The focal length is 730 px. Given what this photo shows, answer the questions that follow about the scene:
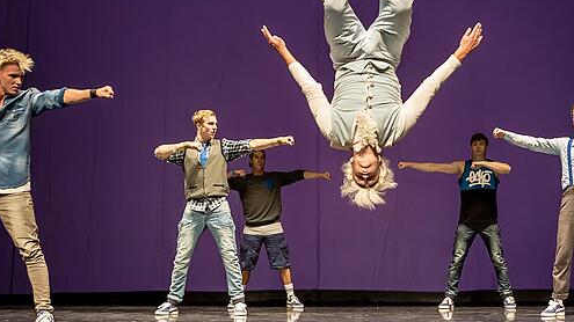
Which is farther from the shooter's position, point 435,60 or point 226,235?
point 435,60

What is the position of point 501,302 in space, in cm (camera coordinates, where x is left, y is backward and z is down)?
(-190, -639, 126)

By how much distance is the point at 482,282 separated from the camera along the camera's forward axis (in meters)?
6.42

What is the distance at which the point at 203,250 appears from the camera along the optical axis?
687cm

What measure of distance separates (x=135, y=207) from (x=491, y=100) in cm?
342

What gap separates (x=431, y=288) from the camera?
21.2ft

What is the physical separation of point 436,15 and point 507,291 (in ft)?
8.50

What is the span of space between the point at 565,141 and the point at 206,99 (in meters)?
3.30

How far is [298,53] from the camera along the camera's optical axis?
6.84 metres

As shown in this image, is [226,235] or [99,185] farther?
[99,185]

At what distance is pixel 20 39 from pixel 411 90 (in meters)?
3.79

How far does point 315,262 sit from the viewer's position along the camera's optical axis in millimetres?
6644

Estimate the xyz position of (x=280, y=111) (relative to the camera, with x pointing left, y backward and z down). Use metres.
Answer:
(0.06, -6.82, -0.46)

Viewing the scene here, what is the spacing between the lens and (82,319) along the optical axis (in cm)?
505

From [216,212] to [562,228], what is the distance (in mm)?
2457

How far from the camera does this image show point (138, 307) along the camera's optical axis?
6374 millimetres

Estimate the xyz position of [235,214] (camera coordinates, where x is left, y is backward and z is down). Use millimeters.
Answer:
(465, -6789, 495)

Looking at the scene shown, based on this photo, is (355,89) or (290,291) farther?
(290,291)

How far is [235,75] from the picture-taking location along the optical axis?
691 cm

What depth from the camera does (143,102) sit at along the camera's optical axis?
6.99 m

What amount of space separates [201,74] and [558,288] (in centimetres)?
375
